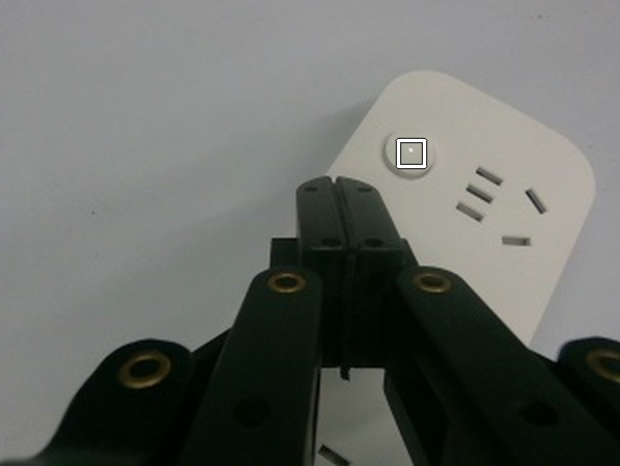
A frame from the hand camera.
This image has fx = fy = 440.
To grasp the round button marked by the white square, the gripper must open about 0.015 m.
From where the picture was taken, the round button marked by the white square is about 0.124 m away.
